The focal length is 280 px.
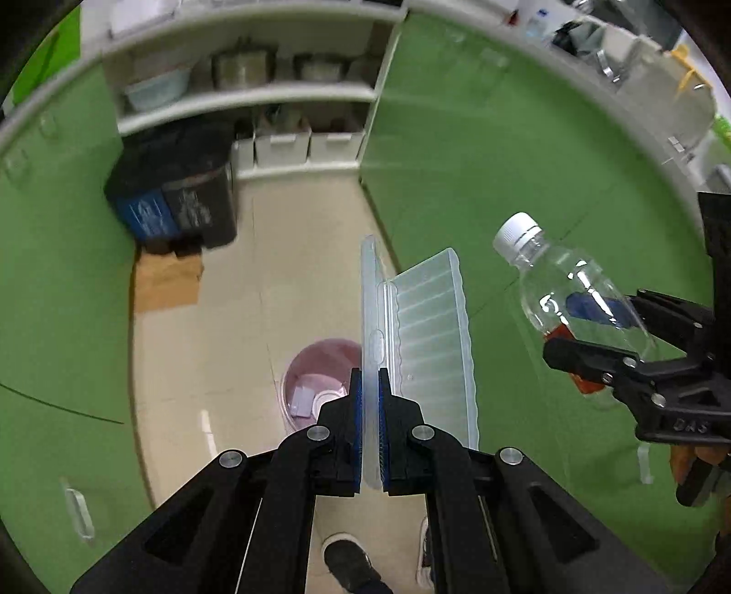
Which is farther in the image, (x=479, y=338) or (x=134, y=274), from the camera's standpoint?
(x=134, y=274)

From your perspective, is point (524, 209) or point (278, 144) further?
point (278, 144)

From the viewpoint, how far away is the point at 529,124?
1.065ft

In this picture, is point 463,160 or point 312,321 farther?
point 312,321

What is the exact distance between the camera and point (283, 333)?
2.611 ft

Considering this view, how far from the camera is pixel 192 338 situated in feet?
2.37

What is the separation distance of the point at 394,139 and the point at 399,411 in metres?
0.88

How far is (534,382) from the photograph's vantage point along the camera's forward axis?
1.451ft

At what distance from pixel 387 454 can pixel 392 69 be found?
38.84 inches

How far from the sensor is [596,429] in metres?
0.30

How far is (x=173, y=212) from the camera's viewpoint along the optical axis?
64.3cm

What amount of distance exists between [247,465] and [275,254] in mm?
915

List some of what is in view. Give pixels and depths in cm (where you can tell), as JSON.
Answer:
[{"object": "pink trash bin", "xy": [315, 379], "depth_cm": 62.2}, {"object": "clear hinged plastic tray", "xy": [410, 347]}]

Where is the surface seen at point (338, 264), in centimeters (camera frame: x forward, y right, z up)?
(93.7, -10.1, 14.9)

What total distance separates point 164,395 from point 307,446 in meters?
0.83

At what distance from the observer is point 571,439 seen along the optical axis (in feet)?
1.16

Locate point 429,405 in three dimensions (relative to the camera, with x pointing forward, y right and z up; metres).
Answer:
(0.121, 0.028, -0.044)

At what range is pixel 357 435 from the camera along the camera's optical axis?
8.3 centimetres
